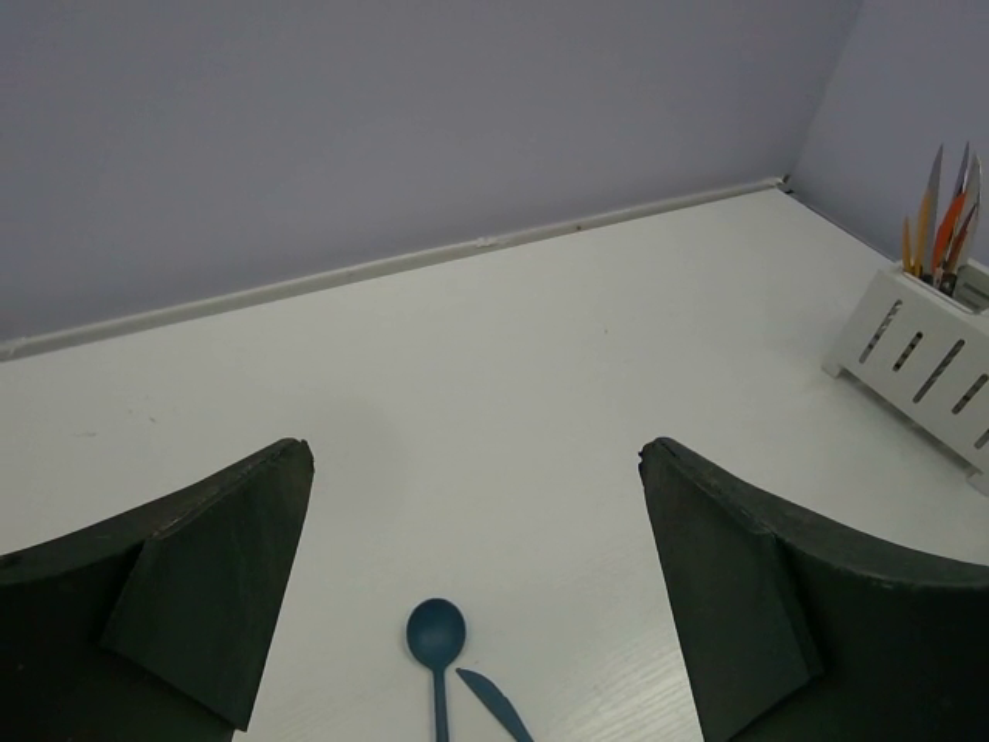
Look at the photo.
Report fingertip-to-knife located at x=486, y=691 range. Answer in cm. 32
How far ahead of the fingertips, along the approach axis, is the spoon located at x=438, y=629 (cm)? 5
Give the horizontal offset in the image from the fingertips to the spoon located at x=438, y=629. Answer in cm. 4 to the left
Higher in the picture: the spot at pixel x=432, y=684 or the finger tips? the finger tips
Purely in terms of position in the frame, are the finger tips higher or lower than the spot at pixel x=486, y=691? higher
